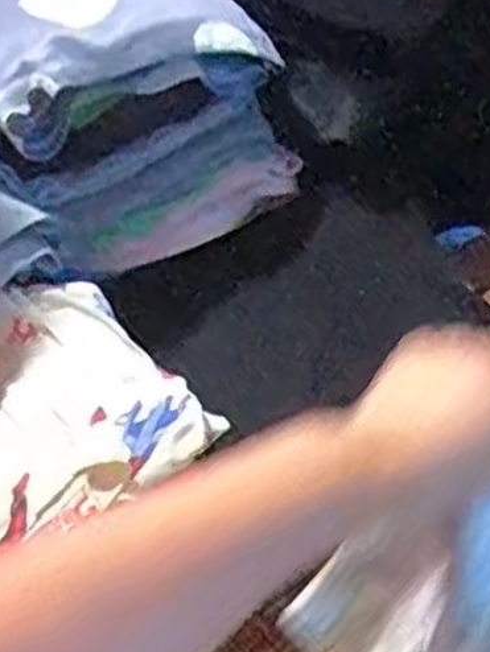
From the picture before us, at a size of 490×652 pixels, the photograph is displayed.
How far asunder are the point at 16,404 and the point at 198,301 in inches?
7.43

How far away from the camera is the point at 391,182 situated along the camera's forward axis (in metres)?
0.767

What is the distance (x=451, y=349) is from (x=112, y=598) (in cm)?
18.2

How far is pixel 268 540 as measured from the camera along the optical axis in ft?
1.192

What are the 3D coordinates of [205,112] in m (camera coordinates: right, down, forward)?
(-0.025, -0.137, 0.663)

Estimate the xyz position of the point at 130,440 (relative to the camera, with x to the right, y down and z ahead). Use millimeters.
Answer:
(-62, 62, 522)

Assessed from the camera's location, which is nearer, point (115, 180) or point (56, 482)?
point (56, 482)

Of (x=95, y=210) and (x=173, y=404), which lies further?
(x=95, y=210)

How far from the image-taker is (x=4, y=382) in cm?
55.7

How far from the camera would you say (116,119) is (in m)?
0.629

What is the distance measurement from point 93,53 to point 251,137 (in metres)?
0.136

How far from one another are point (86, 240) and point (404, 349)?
0.937 feet

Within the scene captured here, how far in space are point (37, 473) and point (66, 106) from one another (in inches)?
8.87

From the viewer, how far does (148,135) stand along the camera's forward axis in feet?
2.128

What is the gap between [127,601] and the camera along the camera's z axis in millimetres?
339

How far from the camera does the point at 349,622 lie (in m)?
0.498

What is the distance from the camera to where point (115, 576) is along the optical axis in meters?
0.340

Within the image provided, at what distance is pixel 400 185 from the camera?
2.529 ft

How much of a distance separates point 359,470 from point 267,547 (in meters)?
0.049

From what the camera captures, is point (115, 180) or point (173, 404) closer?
point (173, 404)

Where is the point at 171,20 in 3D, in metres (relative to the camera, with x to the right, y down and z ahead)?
(-0.045, -0.189, 0.647)
